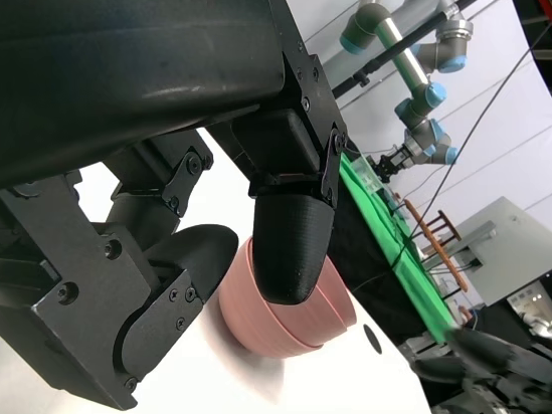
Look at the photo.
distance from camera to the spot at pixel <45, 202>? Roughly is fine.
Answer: Estimated at 7 centimetres.
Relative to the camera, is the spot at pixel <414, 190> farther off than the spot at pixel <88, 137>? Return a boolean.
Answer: true
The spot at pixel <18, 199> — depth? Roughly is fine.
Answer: Maybe 7 centimetres.
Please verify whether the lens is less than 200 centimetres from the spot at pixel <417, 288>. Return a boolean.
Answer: true
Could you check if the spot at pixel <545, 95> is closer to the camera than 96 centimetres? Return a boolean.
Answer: false
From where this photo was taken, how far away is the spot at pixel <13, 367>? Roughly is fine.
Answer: It's 19 centimetres away.
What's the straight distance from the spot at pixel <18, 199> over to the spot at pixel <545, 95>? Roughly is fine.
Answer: About 255 centimetres apart.
